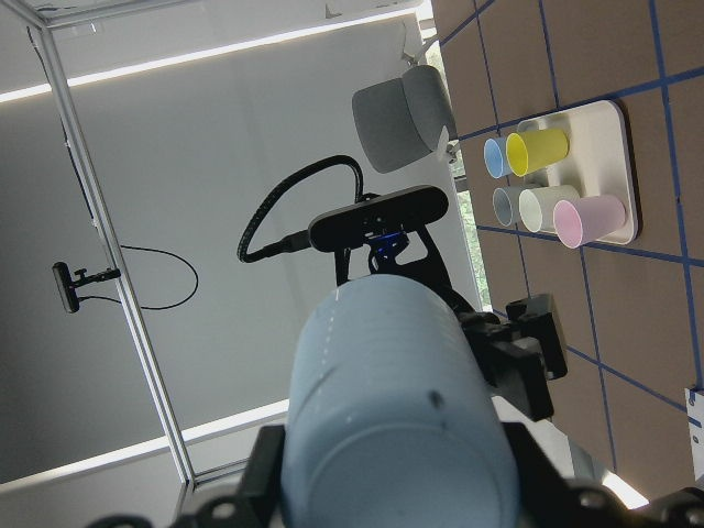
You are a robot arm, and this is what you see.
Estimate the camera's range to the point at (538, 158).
882 mm
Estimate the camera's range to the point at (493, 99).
1103 mm
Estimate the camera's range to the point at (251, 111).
2383 mm
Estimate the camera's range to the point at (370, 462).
114 mm
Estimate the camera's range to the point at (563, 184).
927 mm
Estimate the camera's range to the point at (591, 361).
1000 mm
